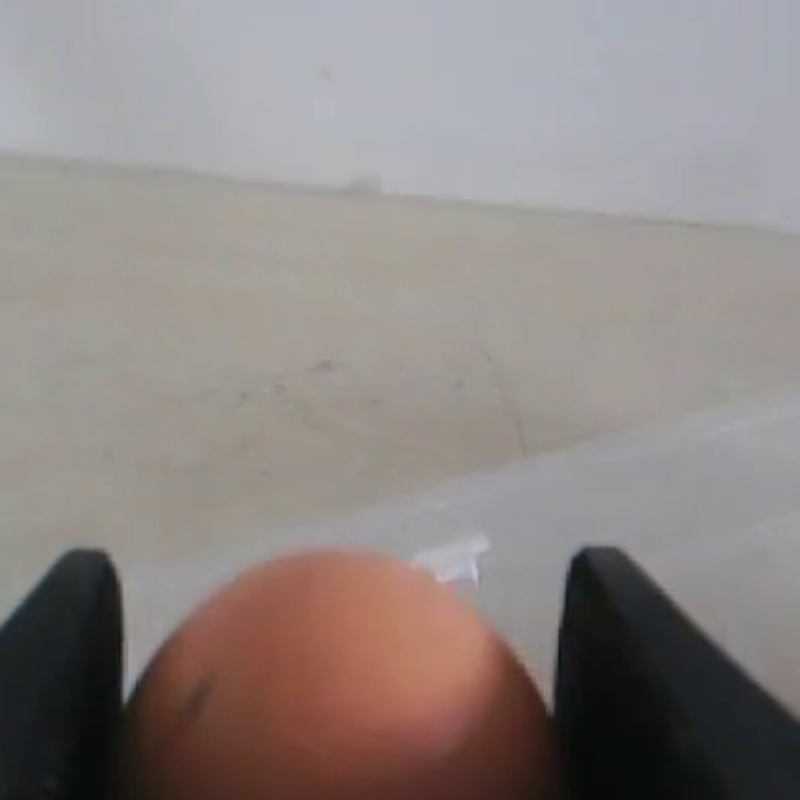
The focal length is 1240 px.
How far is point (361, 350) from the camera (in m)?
0.540
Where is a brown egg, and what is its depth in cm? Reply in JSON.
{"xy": [340, 788], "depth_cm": 9.1}
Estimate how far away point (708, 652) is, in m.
0.096
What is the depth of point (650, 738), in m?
0.090
